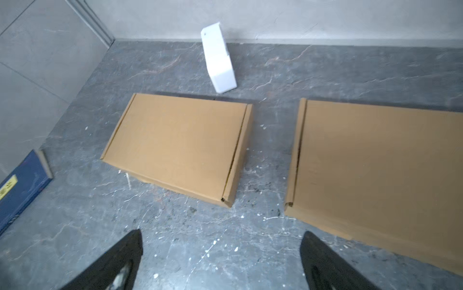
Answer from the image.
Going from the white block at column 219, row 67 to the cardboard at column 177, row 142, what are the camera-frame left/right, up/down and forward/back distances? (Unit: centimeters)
Left 7.7 cm, down 13.6 cm, back 1.3 cm
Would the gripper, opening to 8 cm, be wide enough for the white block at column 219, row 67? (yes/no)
Yes
